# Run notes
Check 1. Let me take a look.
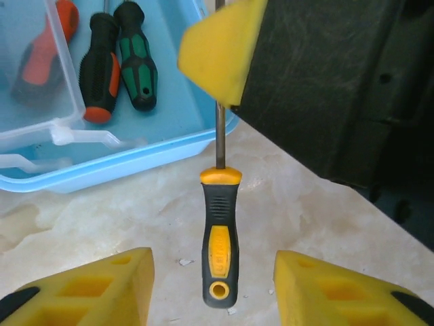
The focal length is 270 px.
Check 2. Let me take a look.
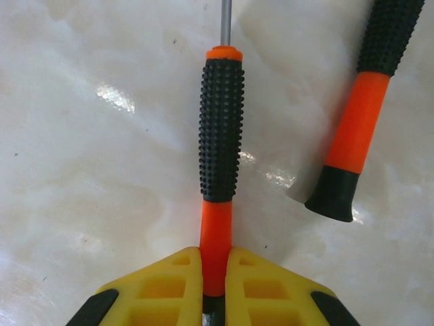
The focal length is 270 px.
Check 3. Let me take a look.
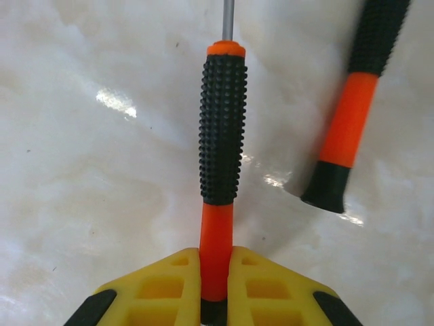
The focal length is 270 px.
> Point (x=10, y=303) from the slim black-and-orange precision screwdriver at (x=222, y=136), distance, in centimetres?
Around 9.8 centimeters
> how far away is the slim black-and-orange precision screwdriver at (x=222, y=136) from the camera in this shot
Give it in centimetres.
Around 7.2 centimeters
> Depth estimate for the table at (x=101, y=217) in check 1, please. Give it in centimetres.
Around 20.9 centimeters
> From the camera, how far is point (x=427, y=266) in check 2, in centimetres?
Around 11.0 centimeters
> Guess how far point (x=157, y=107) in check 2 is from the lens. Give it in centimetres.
Around 8.6 centimeters
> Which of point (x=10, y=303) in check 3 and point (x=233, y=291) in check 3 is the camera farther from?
Point (x=10, y=303) in check 3
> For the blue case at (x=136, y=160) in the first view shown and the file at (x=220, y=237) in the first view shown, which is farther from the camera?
The blue case
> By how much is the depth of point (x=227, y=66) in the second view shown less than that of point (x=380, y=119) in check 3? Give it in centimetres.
3.2 centimeters
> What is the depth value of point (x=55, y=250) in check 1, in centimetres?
Around 19.6 centimeters
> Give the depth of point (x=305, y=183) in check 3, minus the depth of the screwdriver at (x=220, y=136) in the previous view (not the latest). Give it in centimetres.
3.0 centimeters
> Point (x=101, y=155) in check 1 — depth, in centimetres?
Around 21.8 centimeters
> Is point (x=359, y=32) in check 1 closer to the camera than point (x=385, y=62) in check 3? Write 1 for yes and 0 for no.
1
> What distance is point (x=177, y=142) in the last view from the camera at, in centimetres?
Around 9.4 centimeters
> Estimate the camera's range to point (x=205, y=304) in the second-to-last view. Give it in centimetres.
Around 7.9 centimeters
